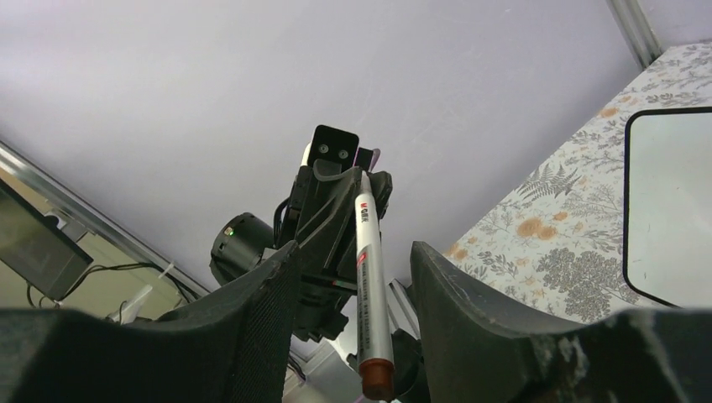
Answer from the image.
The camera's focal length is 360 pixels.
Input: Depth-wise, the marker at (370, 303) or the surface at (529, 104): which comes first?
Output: The marker at (370, 303).
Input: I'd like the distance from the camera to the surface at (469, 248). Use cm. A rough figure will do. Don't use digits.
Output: Seventy-two centimetres.
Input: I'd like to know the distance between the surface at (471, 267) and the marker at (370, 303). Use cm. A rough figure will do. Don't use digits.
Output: Sixty centimetres.
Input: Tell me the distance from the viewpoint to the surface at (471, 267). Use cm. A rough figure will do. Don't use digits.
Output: Sixty-eight centimetres.
